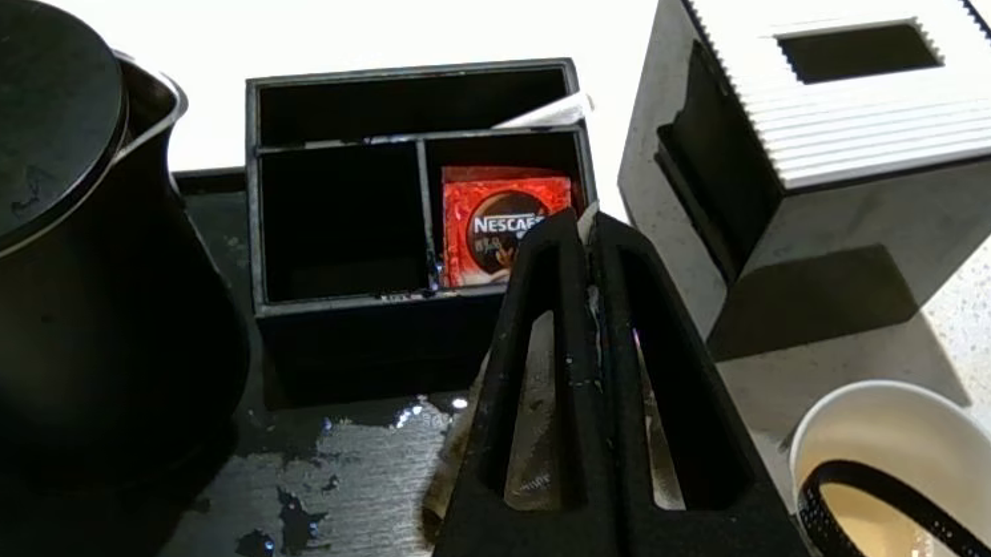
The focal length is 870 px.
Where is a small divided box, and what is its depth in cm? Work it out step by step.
Location: (377, 331)
Edge pixels: (412, 68), (433, 391)
Size in pixels = sqrt((433 - 412)^2 + (391 - 68)^2) = 324 px
Physical size: about 16.1 cm
Depth = focal length * physical size / size in pixels = 870 * 16.1 / 324 = 43.2 cm
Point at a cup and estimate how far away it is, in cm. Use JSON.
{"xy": [885, 424], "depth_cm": 35.7}
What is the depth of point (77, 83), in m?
0.28
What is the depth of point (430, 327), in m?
0.41
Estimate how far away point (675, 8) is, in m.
0.39
